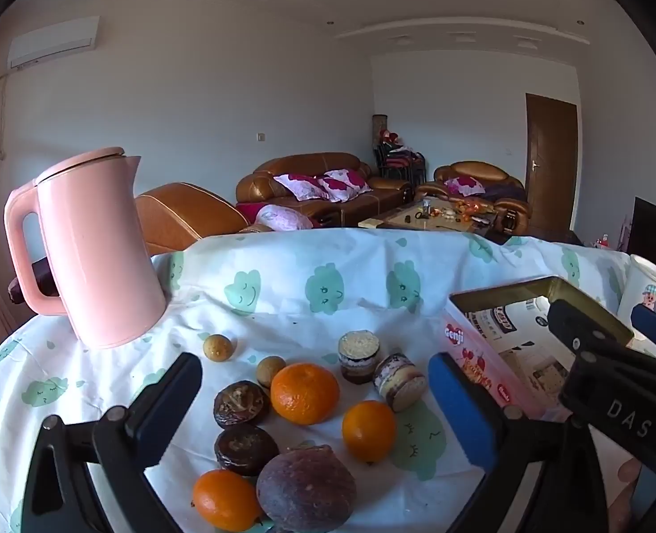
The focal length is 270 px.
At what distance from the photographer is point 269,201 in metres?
2.322

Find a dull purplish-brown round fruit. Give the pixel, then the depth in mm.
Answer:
(306,490), 88 mm

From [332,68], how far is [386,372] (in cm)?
416.2

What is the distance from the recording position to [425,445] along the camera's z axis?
14.0cm

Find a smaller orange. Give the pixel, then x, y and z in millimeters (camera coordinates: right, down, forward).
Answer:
(368, 432), at (25, 95, 136)

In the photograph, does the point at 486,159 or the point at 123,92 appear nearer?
the point at 123,92

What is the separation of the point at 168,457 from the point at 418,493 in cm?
16.0

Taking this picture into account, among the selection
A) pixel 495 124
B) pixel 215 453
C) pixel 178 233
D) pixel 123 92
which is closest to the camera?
pixel 215 453

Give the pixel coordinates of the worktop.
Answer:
(99, 374)

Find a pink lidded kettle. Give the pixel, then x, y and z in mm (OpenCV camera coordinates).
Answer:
[95,258], at (-237, -11, 203)

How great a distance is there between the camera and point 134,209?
0.255 m

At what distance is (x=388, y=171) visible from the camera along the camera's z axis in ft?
12.779

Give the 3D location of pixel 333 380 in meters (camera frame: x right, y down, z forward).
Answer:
(0.004, 0.077, 0.174)

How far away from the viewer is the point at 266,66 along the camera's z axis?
2.369m

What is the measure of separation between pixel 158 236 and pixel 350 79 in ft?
12.615

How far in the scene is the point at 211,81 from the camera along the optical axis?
1957 millimetres

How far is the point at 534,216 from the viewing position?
3.286 meters

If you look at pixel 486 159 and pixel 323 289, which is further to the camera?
pixel 486 159

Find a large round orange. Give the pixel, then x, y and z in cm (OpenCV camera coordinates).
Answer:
(305, 394), at (-1.4, 8.1, 15.8)

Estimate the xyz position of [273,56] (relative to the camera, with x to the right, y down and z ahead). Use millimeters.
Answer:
(-577, -2413, 2393)

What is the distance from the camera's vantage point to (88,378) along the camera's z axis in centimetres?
17.5

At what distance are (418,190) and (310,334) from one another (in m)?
3.503
